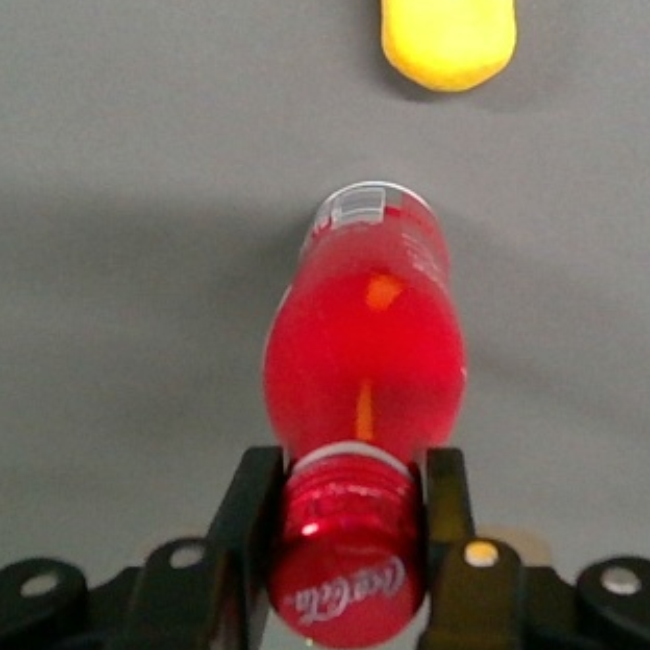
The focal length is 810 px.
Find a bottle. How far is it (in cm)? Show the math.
Location: (363, 357)
Edges: (269, 415), (455, 415)
Apparent size = 455 - 269 = 186 px
Actual size ≈ 4.0 cm
Distance from the camera = focal length · actual size / apparent size = 810 · 4.0 / 186 = 17.4 cm
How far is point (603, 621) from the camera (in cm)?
9.8
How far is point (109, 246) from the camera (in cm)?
30.5
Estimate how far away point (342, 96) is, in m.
0.291
